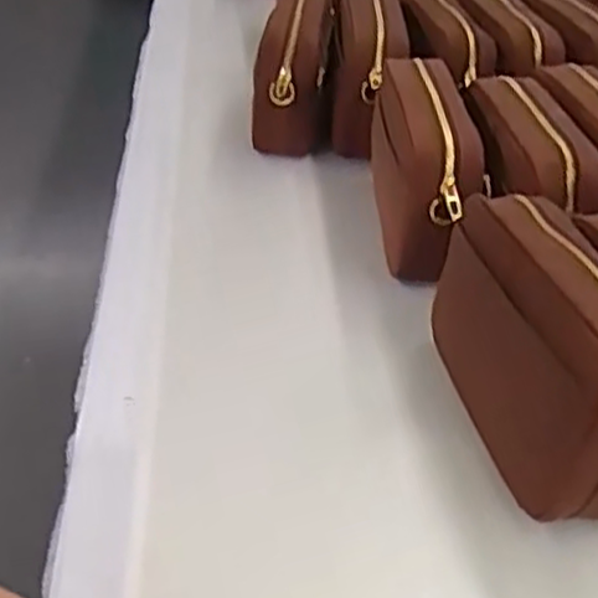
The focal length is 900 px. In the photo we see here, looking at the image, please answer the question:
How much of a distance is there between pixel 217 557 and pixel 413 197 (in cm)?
28.4

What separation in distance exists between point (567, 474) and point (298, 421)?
22.8 cm

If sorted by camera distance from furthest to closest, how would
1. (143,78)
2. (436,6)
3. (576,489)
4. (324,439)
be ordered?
1. (143,78)
2. (436,6)
3. (324,439)
4. (576,489)

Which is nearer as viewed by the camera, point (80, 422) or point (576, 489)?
point (576, 489)

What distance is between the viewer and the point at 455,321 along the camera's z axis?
0.58 meters

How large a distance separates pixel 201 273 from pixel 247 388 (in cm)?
11.2

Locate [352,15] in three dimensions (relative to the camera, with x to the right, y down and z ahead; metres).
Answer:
(0.053, -0.278, 0.871)

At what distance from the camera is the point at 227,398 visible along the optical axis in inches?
26.67

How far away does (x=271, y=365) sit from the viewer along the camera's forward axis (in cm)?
68.8

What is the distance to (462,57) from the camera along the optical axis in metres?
0.80

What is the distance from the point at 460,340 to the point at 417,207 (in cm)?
12.0

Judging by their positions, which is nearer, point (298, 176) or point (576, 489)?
point (576, 489)

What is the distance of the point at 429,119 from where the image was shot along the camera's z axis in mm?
655

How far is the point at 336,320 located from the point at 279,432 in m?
0.10

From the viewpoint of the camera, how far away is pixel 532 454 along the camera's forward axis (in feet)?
1.62

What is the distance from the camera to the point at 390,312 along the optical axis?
67.8cm

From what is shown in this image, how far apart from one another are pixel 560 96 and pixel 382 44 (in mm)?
186

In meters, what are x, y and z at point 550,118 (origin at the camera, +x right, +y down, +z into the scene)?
(0.183, -0.132, 0.655)

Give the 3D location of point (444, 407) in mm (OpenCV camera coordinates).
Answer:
(97, 72, 609)

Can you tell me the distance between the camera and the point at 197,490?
64.7 centimetres

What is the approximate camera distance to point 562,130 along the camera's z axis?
638 mm

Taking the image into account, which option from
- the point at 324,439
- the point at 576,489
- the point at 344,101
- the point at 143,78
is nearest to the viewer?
the point at 576,489
